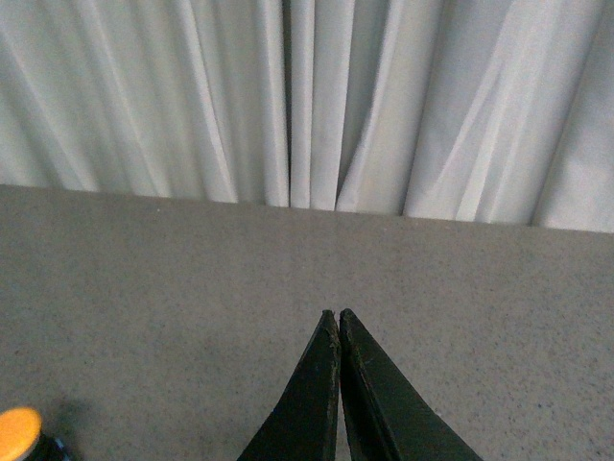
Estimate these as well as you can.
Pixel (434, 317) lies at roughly 0.421 m from the camera.
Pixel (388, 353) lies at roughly 0.381 m from the camera.
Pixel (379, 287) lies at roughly 0.464 m from the camera.
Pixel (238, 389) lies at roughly 0.350 m from the camera.
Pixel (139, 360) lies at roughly 0.377 m from the camera.
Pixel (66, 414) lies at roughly 0.330 m from the camera.
